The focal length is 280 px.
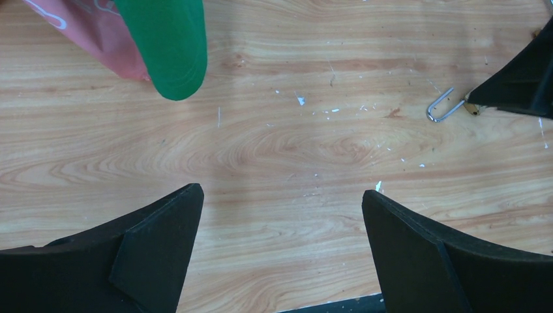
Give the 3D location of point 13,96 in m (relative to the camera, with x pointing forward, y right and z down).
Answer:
(0.273, -0.263, -0.062)

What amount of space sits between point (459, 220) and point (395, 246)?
0.294 m

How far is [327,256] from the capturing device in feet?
1.008

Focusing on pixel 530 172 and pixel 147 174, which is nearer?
pixel 147 174

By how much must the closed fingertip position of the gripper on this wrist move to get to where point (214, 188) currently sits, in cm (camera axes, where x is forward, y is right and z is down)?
(14.6, -7.0, 1.2)

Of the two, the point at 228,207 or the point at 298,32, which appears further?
the point at 298,32

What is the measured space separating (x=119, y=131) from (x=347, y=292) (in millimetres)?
296

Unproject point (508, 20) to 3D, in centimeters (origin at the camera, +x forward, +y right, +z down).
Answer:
(38.5, 31.5, -19.2)

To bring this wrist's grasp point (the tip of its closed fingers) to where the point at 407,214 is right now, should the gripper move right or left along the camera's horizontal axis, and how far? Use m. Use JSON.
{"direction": "right", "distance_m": 0.047}

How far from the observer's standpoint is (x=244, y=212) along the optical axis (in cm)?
29.8

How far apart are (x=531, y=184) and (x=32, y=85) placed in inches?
23.12

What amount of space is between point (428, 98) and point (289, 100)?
17.7 cm

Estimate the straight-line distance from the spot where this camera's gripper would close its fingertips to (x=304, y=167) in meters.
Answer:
0.167

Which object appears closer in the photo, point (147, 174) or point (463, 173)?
point (147, 174)

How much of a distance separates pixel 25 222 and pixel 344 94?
351 millimetres

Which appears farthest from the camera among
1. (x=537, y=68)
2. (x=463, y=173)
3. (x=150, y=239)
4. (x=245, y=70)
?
(x=463, y=173)

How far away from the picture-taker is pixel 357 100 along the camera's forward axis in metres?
0.333

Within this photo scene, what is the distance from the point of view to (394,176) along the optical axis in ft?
1.085

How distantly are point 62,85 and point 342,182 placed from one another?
309 millimetres

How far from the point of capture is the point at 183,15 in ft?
0.514

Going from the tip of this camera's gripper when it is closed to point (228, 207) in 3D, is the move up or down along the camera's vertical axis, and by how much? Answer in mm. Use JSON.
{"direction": "down", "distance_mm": 31}

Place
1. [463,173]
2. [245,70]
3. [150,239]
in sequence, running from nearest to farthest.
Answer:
1. [150,239]
2. [245,70]
3. [463,173]

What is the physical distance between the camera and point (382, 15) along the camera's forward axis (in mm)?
352

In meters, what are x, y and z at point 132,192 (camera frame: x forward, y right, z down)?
(0.281, -0.150, 0.033)

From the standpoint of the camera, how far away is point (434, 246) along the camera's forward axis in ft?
0.256

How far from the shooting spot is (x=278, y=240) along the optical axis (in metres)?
0.300

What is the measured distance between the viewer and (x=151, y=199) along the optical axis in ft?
0.931
